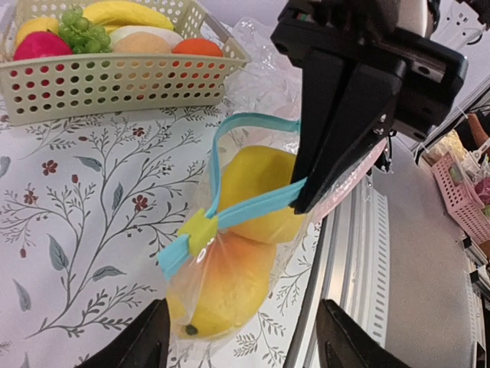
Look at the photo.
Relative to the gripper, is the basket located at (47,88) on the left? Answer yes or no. yes
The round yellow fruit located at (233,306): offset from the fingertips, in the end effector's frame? Left by 0.2 inches, then down by 1.3 inches, then forward by 1.1 inches
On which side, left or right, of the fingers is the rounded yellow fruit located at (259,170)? Right!
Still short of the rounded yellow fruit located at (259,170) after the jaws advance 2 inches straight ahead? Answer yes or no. yes
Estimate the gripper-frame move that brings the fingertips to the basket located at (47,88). Left by 7.2 inches, then up by 3.3 inches, then forward by 5.6 inches
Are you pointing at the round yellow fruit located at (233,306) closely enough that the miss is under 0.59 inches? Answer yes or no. no
